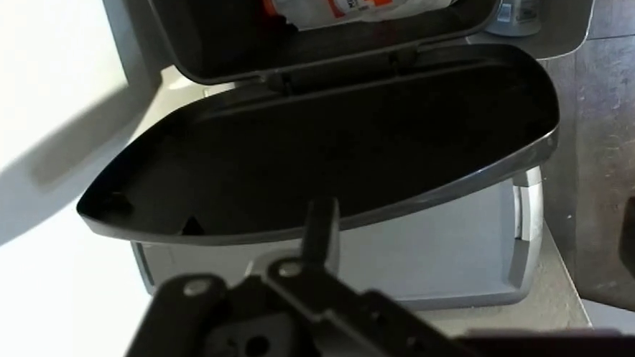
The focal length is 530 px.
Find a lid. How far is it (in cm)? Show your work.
Pixel: (397, 142)
Edge pixels: (80, 199), (557, 106)
Apparent size = sqrt((557 - 80)^2 + (199 - 106)^2) = 486 px
Actual size ≈ 39.7 cm
Depth = focal length * actual size / apparent size = 530 * 39.7 / 486 = 43.3 cm
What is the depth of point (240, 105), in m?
0.643
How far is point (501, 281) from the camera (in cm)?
64.1
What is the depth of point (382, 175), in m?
0.409
